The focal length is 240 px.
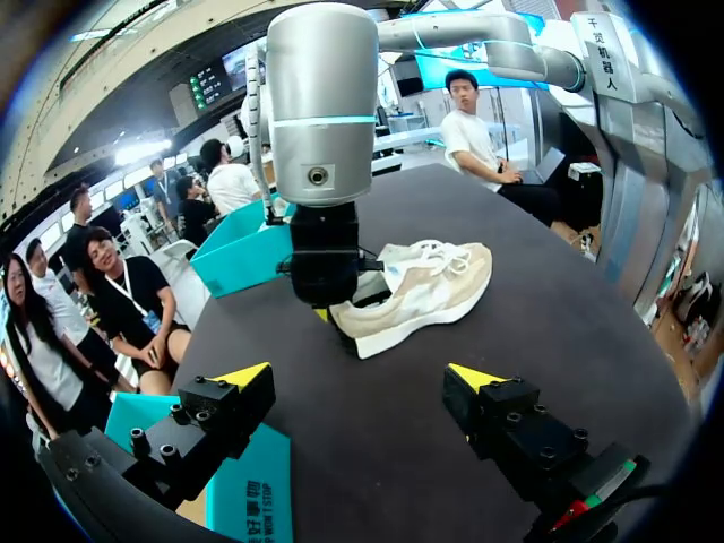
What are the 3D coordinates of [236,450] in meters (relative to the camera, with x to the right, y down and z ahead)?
(-0.044, 0.063, 0.061)

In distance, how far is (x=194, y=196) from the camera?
168.5 cm

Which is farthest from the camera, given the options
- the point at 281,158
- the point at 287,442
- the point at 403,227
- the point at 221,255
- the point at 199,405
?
the point at 403,227

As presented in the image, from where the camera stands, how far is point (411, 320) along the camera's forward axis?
326 millimetres

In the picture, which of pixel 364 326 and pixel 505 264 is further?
pixel 505 264

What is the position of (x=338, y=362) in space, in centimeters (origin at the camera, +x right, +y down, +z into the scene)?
(-3.2, 13.5, 36.2)

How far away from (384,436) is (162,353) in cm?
109.2

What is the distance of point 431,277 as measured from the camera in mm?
317

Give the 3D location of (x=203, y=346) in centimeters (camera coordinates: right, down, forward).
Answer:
(-37.3, 16.6, 46.8)

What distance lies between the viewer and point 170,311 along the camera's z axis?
3.105ft

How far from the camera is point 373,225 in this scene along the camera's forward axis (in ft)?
2.261

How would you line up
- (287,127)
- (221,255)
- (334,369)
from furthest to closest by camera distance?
(221,255) > (334,369) > (287,127)

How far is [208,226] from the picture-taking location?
1.418 metres

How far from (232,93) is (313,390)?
7.734 meters

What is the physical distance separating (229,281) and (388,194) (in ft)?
2.077

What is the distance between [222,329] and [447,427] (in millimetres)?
512

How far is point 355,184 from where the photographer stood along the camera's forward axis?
0.196 metres

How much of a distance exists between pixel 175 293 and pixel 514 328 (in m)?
3.670

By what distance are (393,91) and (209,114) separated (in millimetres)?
5228

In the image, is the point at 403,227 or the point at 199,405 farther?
the point at 403,227

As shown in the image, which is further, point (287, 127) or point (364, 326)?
point (364, 326)

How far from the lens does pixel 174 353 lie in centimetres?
80.3

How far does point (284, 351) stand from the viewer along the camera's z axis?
0.407 meters
